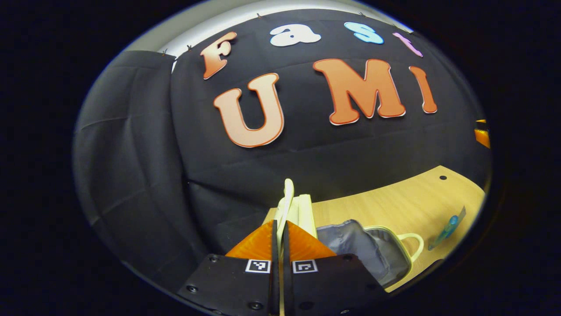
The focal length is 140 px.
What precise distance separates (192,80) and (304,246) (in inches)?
30.21

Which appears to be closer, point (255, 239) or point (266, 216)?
point (255, 239)

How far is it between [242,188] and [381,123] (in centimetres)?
69.6

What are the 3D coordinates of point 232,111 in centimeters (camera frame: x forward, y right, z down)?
(51.0, -19.2, -22.6)

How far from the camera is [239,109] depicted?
0.51m

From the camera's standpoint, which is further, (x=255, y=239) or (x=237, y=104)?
(x=237, y=104)

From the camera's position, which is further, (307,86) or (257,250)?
(307,86)

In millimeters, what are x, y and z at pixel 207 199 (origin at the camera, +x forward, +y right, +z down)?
(593, -354, 216)

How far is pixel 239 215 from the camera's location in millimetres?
646

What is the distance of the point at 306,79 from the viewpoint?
0.43m

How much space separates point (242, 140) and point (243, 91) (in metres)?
0.23

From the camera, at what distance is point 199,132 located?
0.56 metres

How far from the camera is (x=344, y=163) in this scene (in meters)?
0.52

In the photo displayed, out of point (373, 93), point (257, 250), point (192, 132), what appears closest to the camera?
point (257, 250)

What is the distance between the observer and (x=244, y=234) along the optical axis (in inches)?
25.12

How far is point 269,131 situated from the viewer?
0.53 m

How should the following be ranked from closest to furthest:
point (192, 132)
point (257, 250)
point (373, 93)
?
point (257, 250)
point (373, 93)
point (192, 132)

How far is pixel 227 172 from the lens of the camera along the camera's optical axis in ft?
2.01

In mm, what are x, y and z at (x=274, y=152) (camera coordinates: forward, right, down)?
(557, -22, -35)

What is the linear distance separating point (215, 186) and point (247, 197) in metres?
0.18

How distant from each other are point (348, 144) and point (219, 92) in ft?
1.89

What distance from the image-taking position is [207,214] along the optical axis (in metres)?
0.58

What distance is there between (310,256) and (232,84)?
61.8 cm
